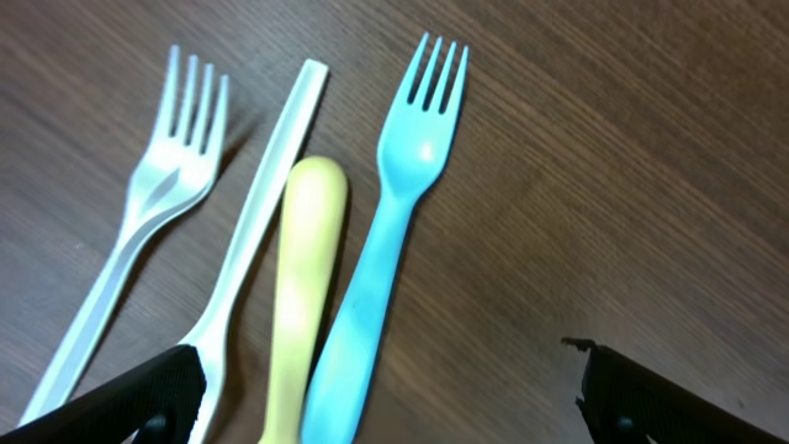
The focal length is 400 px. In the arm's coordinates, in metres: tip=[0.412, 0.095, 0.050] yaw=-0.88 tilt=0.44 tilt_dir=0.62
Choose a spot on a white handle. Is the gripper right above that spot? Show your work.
White handle: at (266, 211)
Spot straight below the gripper: (388, 313)
Error right in the picture ≈ -0.045 m
Error up in the picture ≈ 0.036 m
Picture right, in the arm's axes = (cos(yaw), sin(yaw)) = (cos(-0.88), sin(-0.88)) = (0.637, -0.771)
Picture up, in the arm's axes = (-sin(yaw), cos(yaw)) = (0.771, 0.637)
Move = error right × picture right + error up × picture up = -0.045 × (0.637, -0.771) + 0.036 × (0.771, 0.637) = (-0.001, 0.058) m
Goal = tip + move = (0.412, 0.095) + (-0.001, 0.058) = (0.411, 0.153) m
Distance to move = √((-0.001)² + 0.058²) = 0.058 m
Lined up (within 0.02 m)? 0.058 ≥ 0.02, so no
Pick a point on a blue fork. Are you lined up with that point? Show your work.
Blue fork: at (384, 234)
Spot straight below the gripper: (388, 313)
Error right in the picture ≈ -0.001 m
Error up in the picture ≈ 0.028 m
Picture right, in the arm's axes = (cos(yaw), sin(yaw)) = (cos(-0.88), sin(-0.88)) = (0.637, -0.771)
Picture up, in the arm's axes = (-sin(yaw), cos(yaw)) = (0.771, 0.637)
Move = error right × picture right + error up × picture up = -0.001 × (0.637, -0.771) + 0.028 × (0.771, 0.637) = (0.021, 0.019) m
Goal = tip + move = (0.412, 0.095) + (0.021, 0.019) = (0.433, 0.114) m
Distance to move = √(0.021² + 0.019²) = 0.028 m
Lined up (within 0.02 m)? 0.028 ≥ 0.02, so no
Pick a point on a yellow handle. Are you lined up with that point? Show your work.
Yellow handle: at (302, 284)
Spot straight below the gripper: (388, 313)
Error right in the picture ≈ -0.031 m
Error up in the picture ≈ 0.010 m
Picture right, in the arm's axes = (cos(yaw), sin(yaw)) = (cos(-0.88), sin(-0.88)) = (0.637, -0.771)
Picture up, in the arm's axes = (-sin(yaw), cos(yaw)) = (0.771, 0.637)
Move = error right × picture right + error up × picture up = -0.031 × (0.637, -0.771) + 0.010 × (0.771, 0.637) = (-0.012, 0.030) m
Goal = tip + move = (0.412, 0.095) + (-0.012, 0.030) = (0.400, 0.125) m
Distance to move = √((-0.012)² + 0.030²) = 0.032 m
Lined up (within 0.02 m)? 0.032 ≥ 0.02, so no
